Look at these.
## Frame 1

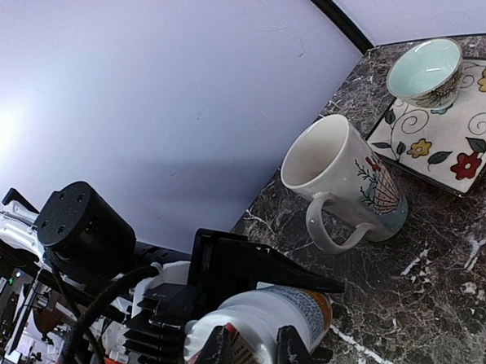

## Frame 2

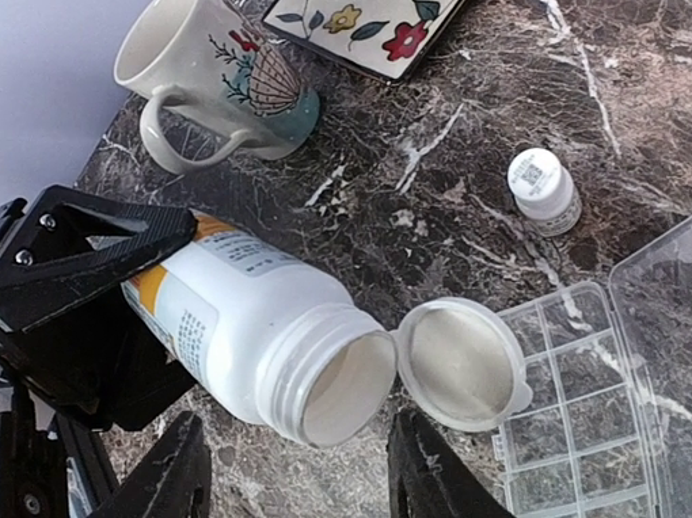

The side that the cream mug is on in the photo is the left.
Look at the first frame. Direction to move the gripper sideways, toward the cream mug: right.
